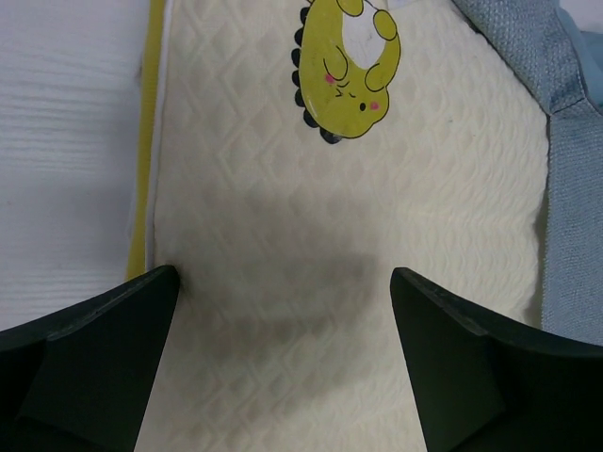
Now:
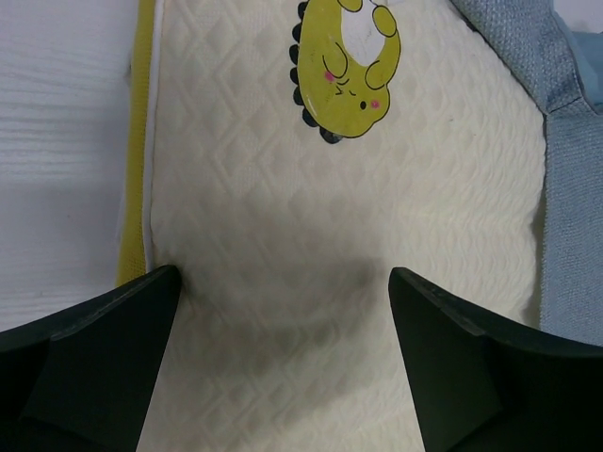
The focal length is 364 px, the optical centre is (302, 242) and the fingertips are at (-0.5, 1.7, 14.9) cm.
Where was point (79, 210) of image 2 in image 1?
[94, 199]
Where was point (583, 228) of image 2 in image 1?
[587, 229]
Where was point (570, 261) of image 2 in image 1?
[573, 261]
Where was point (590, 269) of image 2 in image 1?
[594, 270]
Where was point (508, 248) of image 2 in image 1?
[509, 247]
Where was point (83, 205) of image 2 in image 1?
[97, 195]
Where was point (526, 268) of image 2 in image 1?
[527, 268]
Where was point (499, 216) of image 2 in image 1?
[500, 215]
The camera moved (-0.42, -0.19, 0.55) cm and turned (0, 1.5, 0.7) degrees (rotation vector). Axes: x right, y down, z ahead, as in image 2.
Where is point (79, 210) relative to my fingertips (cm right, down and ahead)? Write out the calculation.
Match in image 1: (94, 199)
Lens distortion: small
Without the rotation = (94, 199) rotated by (0, -1.5, -0.7) degrees = (81, 201)
Parallax in y = 201 - 210 = -9 px, too small to triangulate
Depth ≈ 15.7 cm
Right of the camera ≈ -9.8 cm
Down from the camera ≈ -1.4 cm
From the fingertips = (right, down, depth) - fingertips = (-9.8, -1.4, 15.7) - (-0.5, 1.7, 14.9) = (-9.3, -3.1, 0.8) cm
Would the fingertips close on that exact spot? no
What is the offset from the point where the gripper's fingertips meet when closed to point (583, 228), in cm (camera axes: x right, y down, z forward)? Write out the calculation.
Match in image 1: (587, 229)
Lens distortion: small
Without the rotation = (587, 229) rotated by (0, -1.5, -0.7) degrees = (572, 226)
Parallax in x = 572 - 583 = -11 px
Pixels from centre = 572 - 302 = 270 px
Depth = (focal length × move right - pixels from centre × move ahead) / parallax = (364 × (-0.42) - 270 × 0.55) / (-11) = (-152.88 - 148.5) / (-11) = -301.38 / (-11) = 27.4 cm
Right of the camera ≈ 21.3 cm
Down from the camera ≈ -1.2 cm
From the fingertips = (right, down, depth) - fingertips = (21.3, -1.2, 27.4) - (-0.5, 1.7, 14.9) = (21.8, -2.9, 12.5) cm
Would the fingertips close on that exact spot? no
